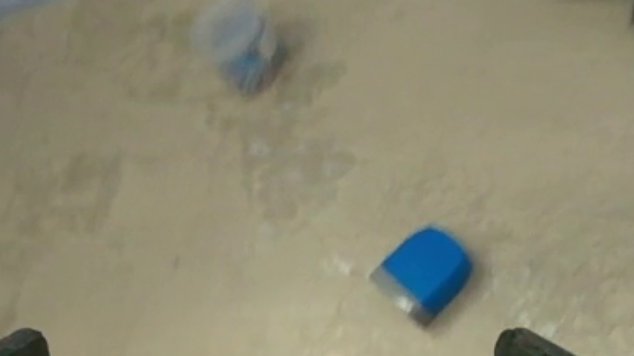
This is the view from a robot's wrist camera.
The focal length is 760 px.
To fix the centring error on the blue block @ x=421, y=274, should the camera be rotated left or right?

right

Suppose a robot must pull the blue block @ x=421, y=274, not push it, so it ends up further off-centre in the image. Which side of the blue block @ x=421, y=274 should the gripper hold, left or right?

right

